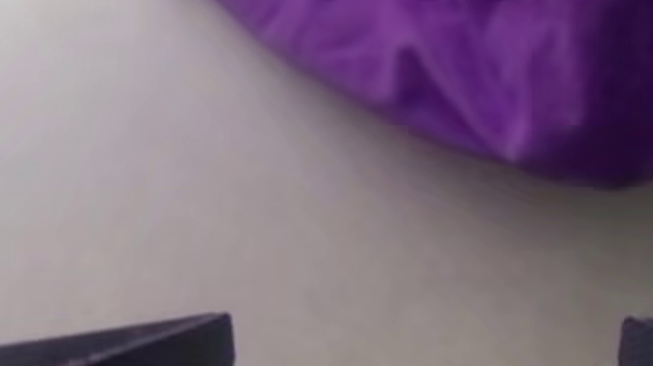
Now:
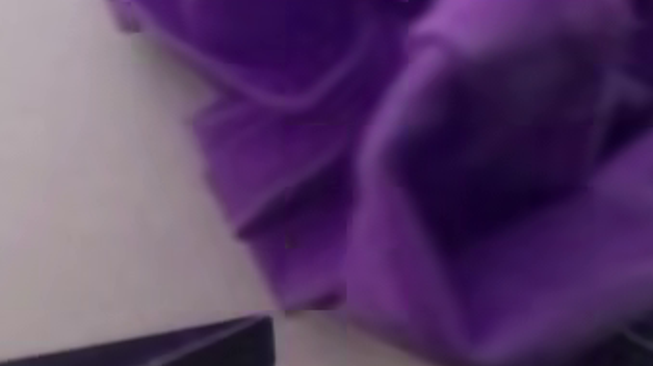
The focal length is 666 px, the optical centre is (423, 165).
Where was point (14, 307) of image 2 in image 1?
[307, 265]
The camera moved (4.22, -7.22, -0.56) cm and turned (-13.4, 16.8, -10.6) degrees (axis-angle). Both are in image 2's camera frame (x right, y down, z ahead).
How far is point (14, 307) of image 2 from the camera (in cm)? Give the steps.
Same point in image 1: (307, 265)
Lens distortion: too large to triangulate
Estimated depth ≈ 18.4 cm
